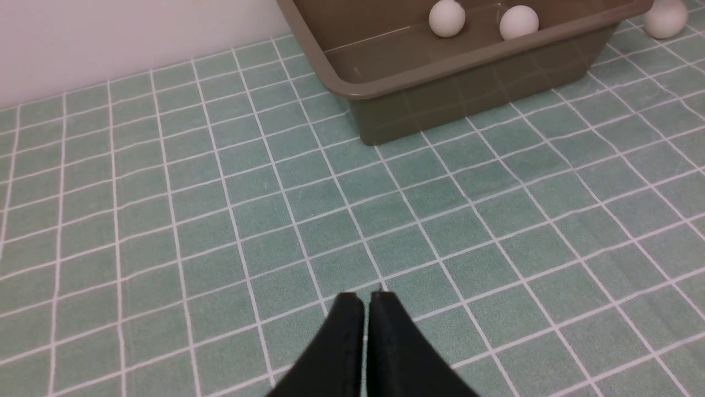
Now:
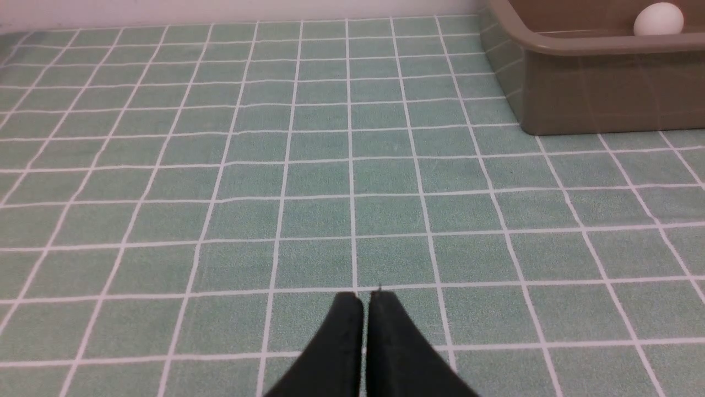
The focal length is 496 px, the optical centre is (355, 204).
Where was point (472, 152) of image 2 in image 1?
[328, 173]
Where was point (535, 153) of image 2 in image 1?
[376, 162]
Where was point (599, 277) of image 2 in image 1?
[434, 258]
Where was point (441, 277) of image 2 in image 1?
[322, 293]
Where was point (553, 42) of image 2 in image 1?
[361, 88]
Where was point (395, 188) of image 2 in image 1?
[272, 224]
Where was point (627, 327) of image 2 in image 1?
[456, 292]
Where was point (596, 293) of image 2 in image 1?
[433, 271]
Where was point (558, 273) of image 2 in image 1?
[405, 263]
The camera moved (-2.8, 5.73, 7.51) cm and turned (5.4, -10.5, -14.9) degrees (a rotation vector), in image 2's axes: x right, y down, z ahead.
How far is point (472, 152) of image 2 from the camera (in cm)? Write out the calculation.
Same point in image 1: (328, 173)
Lens distortion: small
With the camera's turn undone = (328, 173) rotated by (-5.4, 10.5, 14.9) degrees = (421, 225)
Disparity in y = 225 - 152 = 73 px
Pixels from centre = 225 - 204 = 21 px
Depth = (focal length * move down - pixels from centre * move ahead) / disparity = (496 * 5.73 - 21 * 7.51) / 73 = (2842.08 - 157.71) / 73 = 2684.37 / 73 = 36.8 cm
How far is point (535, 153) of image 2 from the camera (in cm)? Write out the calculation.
Same point in image 1: (376, 162)
Lens distortion: small
With the camera's turn undone = (376, 162) rotated by (-5.4, 10.5, 14.9) degrees = (472, 227)
Disparity in y = 227 - 153 = 74 px
Pixels from centre = 227 - 204 = 23 px
Depth = (focal length * move down - pixels from centre * move ahead) / disparity = (496 * 5.73 - 23 * 7.51) / 74 = (2842.08 - 172.73) / 74 = 2669.35 / 74 = 36.1 cm
